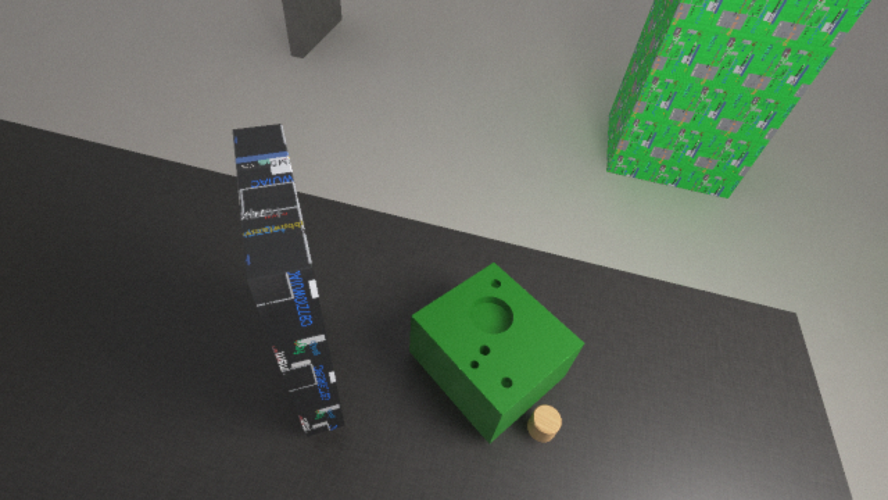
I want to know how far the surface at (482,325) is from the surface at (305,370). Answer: 8 inches
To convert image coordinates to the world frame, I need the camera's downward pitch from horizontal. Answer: 48°
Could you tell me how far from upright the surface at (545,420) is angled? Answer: 90°
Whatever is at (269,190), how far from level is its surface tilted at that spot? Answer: 0°
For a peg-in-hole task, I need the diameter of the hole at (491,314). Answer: 2 inches
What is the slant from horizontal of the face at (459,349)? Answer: 0°
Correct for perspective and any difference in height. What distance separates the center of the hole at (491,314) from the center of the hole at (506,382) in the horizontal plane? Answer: 3 inches
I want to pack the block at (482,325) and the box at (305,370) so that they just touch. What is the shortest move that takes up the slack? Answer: 3 inches
